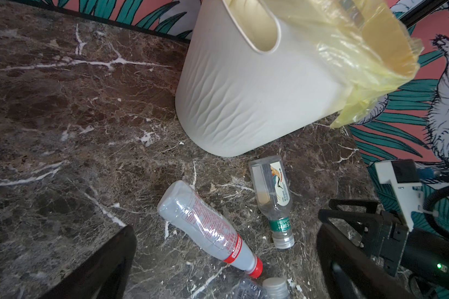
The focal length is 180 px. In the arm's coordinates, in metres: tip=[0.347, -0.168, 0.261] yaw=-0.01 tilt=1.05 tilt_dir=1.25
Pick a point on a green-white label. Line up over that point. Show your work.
Green-white label: at (280, 225)
Going straight down, the gripper lands at: (152, 237)
Gap right in the image: about 0.223 m
Gap up in the image: about 0.017 m
Image right, in the arm's axes = (cos(yaw), sin(yaw)) = (cos(-0.01), sin(-0.01)) = (1.000, -0.010)
Image up, in the arm's axes = (-sin(yaw), cos(yaw)) = (0.010, 1.000)
Move = gap right * image right + gap up * image up = 0.223 * (1.000, -0.010) + 0.017 * (0.010, 1.000) = (0.223, 0.015) m
Goal = tip + move = (0.347, -0.168) + (0.223, 0.015) = (0.570, -0.153) m
Distance to move = sqrt(0.223^2 + 0.015^2) = 0.224 m
Lined up before moving (within 0.02 m)? 0.224 >= 0.02, so no
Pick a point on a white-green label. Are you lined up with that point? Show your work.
White-green label: at (280, 182)
Going straight down, the gripper lands at: (152, 237)
Gap right in the image: about 0.210 m
Gap up in the image: about 0.087 m
Image right, in the arm's axes = (cos(yaw), sin(yaw)) = (cos(-0.01), sin(-0.01)) = (1.000, -0.010)
Image up, in the arm's axes = (-sin(yaw), cos(yaw)) = (0.010, 1.000)
Move = gap right * image right + gap up * image up = 0.210 * (1.000, -0.010) + 0.087 * (0.010, 1.000) = (0.211, 0.085) m
Goal = tip + move = (0.347, -0.168) + (0.211, 0.085) = (0.558, -0.083) m
Distance to move = sqrt(0.211^2 + 0.085^2) = 0.227 m
Lined up (within 0.02 m)? 0.227 >= 0.02, so no
